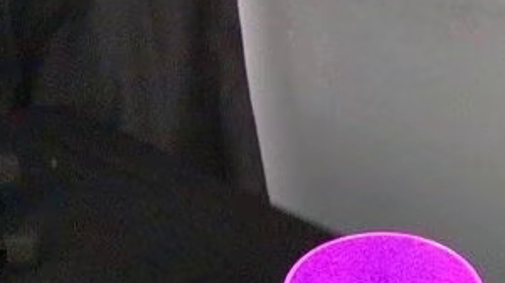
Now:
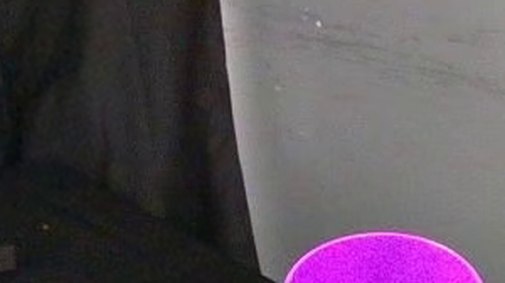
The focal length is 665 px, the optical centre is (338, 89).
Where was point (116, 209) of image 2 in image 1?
[125, 146]
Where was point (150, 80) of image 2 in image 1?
[160, 24]
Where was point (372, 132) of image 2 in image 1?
[387, 72]
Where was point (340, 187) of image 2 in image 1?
[354, 133]
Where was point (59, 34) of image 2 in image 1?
out of view
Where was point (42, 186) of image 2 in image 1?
[51, 126]
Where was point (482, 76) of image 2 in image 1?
[501, 6]
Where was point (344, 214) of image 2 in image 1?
[358, 161]
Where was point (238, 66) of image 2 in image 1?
[249, 12]
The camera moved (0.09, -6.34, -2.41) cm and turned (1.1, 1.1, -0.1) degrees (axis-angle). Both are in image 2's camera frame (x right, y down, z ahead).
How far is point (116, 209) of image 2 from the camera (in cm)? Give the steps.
In image 1: (125, 146)
Lens distortion: small
Corrected for the turn = (125, 146) rotated by (-1.1, -1.1, 0.1) degrees = (110, 159)
Parallax in y = 159 - 209 = -50 px
Pixels from centre = 159 - 89 = 70 px
Depth = (focal length * move down - pixels from centre * move ahead) / parallax = (665 * (-6.34) - 70 * (-2.41)) / (-50) = (-4216.1 - (-168.7)) / (-50) = -4047.4 / (-50) = 80.9 cm
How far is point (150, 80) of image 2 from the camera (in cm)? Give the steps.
In image 1: (160, 24)
Lens distortion: small
Corrected for the turn = (160, 24) rotated by (-1.1, -1.1, 0.1) degrees = (147, 36)
Parallax in y = 36 - 80 = -44 px
Pixels from centre = 36 - 89 = -53 px
Depth = (focal length * move down - pixels from centre * move ahead) / parallax = (665 * (-6.34) - (-53) * (-2.41)) / (-44) = (-4216.1 - 127.73) / (-44) = -4343.83 / (-44) = 98.7 cm
